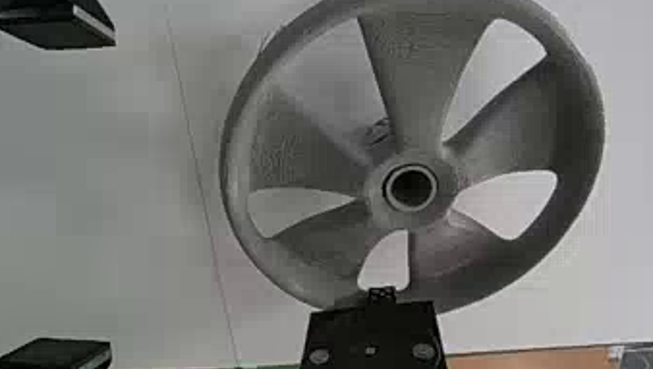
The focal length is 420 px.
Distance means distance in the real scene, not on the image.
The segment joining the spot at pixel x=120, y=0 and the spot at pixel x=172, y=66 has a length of 68 mm.
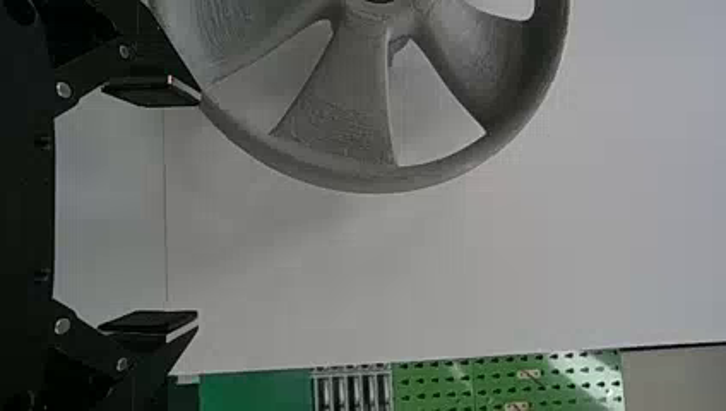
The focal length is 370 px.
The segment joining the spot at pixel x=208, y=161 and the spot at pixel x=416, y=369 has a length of 1038 mm.
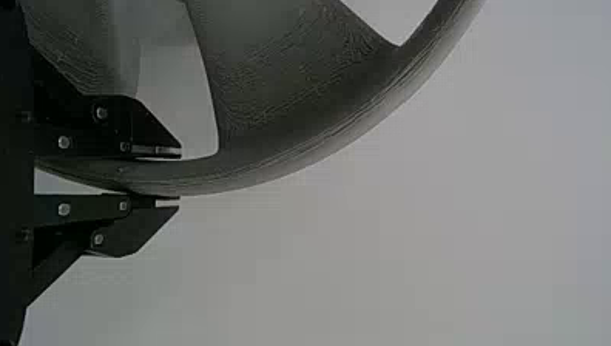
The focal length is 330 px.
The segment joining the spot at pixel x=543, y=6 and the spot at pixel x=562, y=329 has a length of 224 mm.
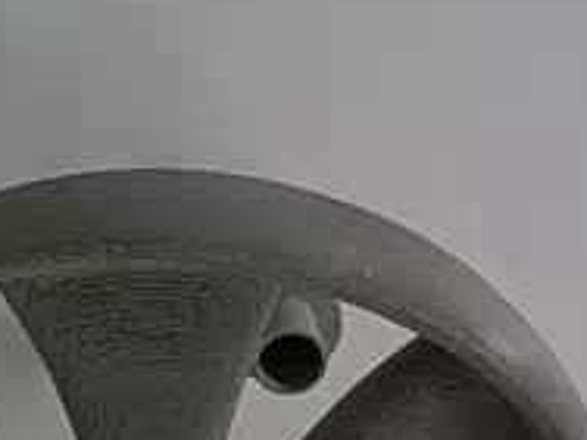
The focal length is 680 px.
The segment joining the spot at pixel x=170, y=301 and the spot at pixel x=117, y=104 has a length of 241 mm.
